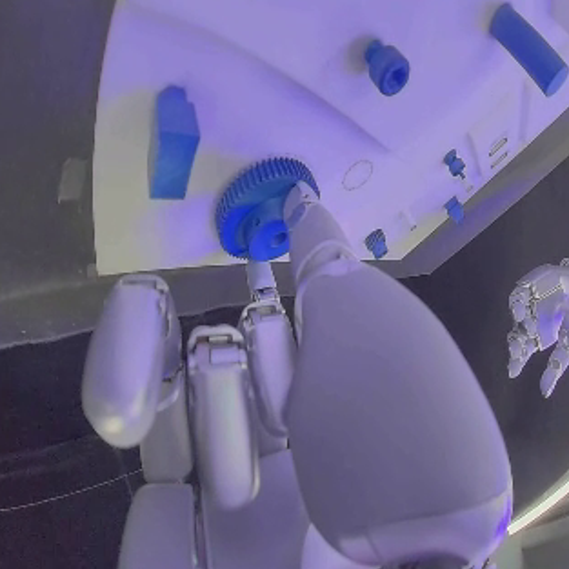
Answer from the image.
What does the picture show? A pale robotic hand grips a blue toothed gear over a light surface with several other blue parts on it, and another robotic hand is visible at the right.
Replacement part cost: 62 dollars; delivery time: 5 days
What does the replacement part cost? 62 dollars
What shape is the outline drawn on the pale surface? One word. Oval
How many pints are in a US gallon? 8 pints
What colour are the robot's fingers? Pale lavender-white
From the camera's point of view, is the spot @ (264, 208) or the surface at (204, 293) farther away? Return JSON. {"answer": "surface at (204, 293)"}
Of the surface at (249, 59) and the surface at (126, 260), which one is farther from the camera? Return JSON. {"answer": "surface at (126, 260)"}
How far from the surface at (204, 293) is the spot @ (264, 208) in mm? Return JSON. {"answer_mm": 106}
